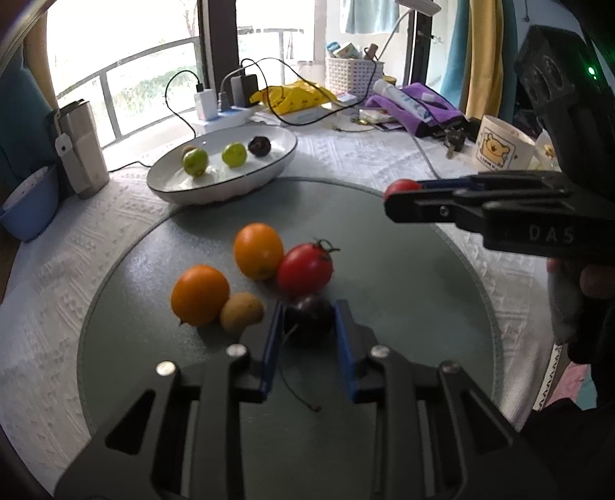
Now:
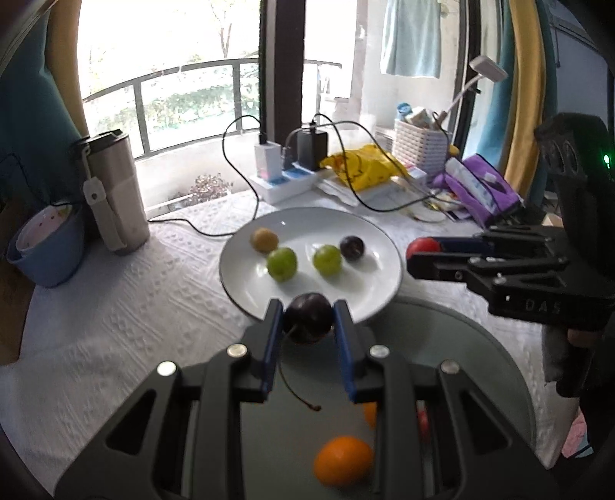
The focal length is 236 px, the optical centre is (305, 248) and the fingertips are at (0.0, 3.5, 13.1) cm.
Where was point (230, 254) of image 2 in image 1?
[159, 166]
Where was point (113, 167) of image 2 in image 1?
[78, 124]
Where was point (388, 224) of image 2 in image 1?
[309, 134]
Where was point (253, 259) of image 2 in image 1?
[177, 167]
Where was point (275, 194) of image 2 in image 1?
[210, 128]
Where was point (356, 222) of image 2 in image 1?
[269, 130]
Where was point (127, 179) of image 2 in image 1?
[89, 132]
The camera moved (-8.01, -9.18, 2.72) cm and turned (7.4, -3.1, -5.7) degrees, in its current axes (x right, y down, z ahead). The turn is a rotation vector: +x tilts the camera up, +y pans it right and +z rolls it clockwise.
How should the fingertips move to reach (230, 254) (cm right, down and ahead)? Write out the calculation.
Same point in image 1: (159, 166)
Lens distortion: too large to triangulate
Depth by eye ≈ 23.3 cm
Right of the camera ≈ -7.7 cm
Down from the camera ≈ 0.6 cm
From the fingertips = (right, down, depth) − fingertips = (-7.7, 0.6, 23.3) − (0.0, 3.5, 13.1) = (-7.7, -2.9, 10.2) cm
Would closing now pinch that exact spot? no
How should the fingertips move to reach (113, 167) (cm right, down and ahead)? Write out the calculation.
Same point in image 1: (78, 124)
Lens distortion: too large to triangulate
Depth by eye ≈ 19.5 cm
Right of the camera ≈ -22.4 cm
Down from the camera ≈ -9.5 cm
From the fingertips = (right, down, depth) − fingertips = (-22.4, -9.5, 19.5) − (0.0, 3.5, 13.1) = (-22.4, -13.0, 6.4) cm
Would closing now pinch that exact spot? no
